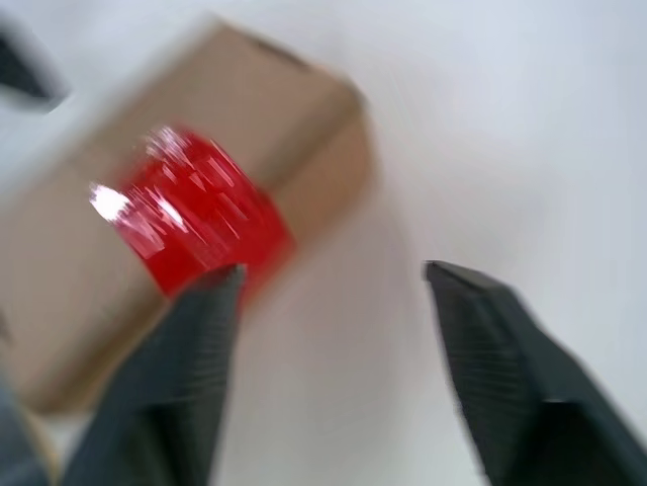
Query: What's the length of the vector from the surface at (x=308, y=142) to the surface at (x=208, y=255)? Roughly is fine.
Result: 5 centimetres
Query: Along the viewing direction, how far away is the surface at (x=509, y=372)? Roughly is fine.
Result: 6 centimetres
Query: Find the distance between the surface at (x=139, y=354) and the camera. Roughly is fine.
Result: 6 centimetres
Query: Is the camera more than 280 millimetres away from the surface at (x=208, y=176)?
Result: no
